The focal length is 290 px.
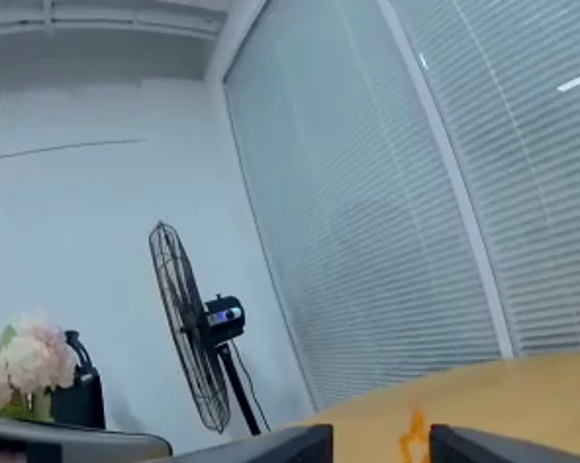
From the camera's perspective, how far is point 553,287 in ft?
1.518

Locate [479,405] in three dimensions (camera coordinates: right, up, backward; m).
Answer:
(0.330, -0.316, -0.404)

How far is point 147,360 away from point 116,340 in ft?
0.590

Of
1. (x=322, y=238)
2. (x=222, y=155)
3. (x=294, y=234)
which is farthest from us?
(x=222, y=155)

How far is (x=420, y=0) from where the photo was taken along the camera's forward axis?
2.263 feet

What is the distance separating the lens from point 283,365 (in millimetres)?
1541

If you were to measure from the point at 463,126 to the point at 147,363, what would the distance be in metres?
1.638

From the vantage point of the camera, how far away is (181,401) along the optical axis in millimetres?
1385

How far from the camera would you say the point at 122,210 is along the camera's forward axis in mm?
1626

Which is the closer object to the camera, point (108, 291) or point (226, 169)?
point (108, 291)

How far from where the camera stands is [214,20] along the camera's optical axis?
1839 mm

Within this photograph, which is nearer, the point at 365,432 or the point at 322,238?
the point at 365,432

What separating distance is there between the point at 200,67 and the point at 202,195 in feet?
3.483

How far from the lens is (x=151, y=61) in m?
2.048

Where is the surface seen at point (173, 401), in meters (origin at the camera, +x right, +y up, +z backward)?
(-0.629, -0.814, -1.375)

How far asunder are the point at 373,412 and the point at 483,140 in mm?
685

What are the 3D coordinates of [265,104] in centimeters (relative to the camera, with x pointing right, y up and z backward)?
(-13.5, 61.0, -145.6)

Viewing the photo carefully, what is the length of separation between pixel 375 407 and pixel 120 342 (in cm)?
131.8

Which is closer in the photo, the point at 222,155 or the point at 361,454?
the point at 361,454

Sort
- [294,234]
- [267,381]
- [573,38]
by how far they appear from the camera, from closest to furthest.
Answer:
[573,38], [294,234], [267,381]

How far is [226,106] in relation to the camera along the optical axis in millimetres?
1843

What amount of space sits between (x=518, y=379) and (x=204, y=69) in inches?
98.12

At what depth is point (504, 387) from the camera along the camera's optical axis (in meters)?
0.418
